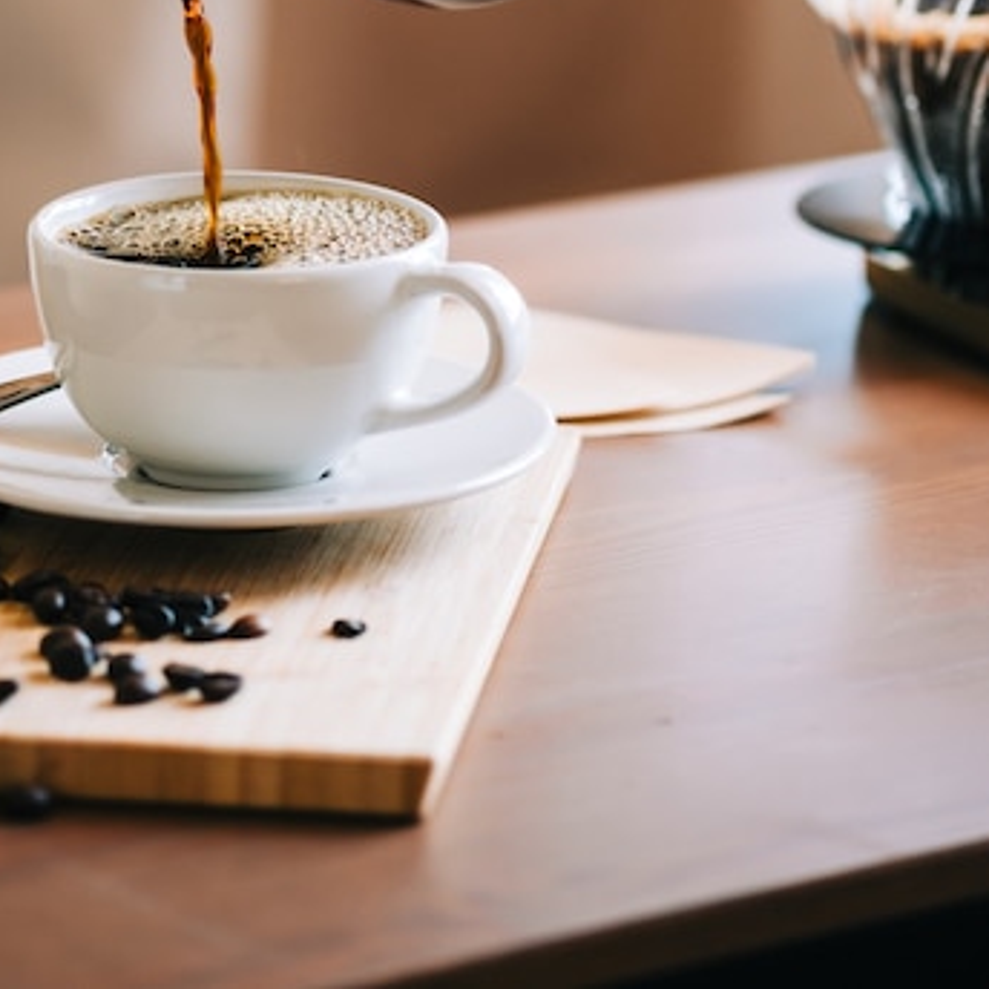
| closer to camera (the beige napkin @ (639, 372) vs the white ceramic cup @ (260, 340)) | the white ceramic cup |
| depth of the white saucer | 34.0 inches |
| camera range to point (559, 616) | 33.3 inches |
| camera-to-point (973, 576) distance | 34.3 inches |
